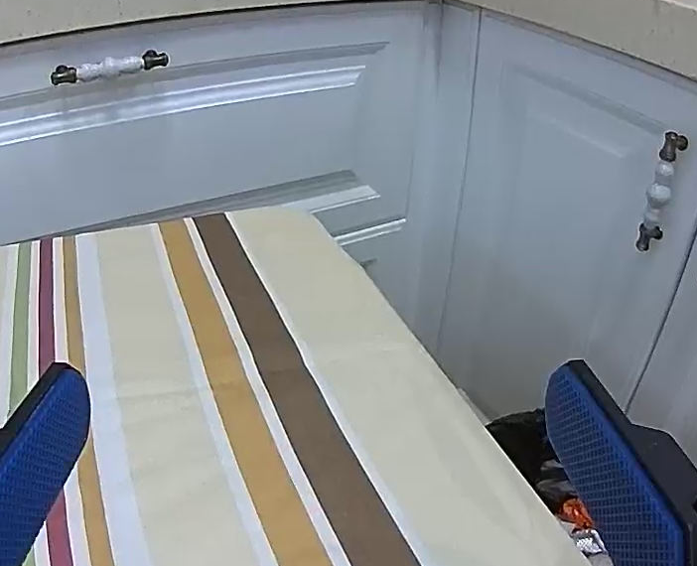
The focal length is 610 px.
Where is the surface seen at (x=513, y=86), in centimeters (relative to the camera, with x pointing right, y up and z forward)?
(19.3, 22.1, 66.1)

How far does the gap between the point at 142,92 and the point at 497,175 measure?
428 millimetres

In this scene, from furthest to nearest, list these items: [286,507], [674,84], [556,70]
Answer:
1. [556,70]
2. [674,84]
3. [286,507]

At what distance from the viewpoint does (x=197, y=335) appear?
15.92 inches

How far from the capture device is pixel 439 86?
2.526 feet

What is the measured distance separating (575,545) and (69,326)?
0.352 m

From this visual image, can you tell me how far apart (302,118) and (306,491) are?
495mm

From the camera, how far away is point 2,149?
0.535 meters

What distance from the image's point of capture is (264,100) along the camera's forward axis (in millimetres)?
662

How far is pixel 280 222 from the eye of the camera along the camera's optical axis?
53.6cm

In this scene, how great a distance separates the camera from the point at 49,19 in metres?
0.476

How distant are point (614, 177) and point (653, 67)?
0.124 meters

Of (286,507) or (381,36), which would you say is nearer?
(286,507)

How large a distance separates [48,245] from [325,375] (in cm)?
28.2

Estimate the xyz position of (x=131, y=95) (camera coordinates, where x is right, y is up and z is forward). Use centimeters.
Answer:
(-22.3, 18.9, 58.0)

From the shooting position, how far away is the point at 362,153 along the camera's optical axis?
77.4 centimetres

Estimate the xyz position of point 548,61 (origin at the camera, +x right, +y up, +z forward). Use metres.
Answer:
(0.217, 0.232, 0.601)

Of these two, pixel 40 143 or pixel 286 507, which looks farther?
pixel 40 143

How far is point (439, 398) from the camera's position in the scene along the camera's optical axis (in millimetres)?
368

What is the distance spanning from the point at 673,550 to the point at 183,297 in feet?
1.325

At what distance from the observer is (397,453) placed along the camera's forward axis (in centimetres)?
33.1

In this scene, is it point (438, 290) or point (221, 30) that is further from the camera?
point (438, 290)

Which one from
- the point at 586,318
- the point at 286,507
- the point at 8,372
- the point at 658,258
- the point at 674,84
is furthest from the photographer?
the point at 586,318
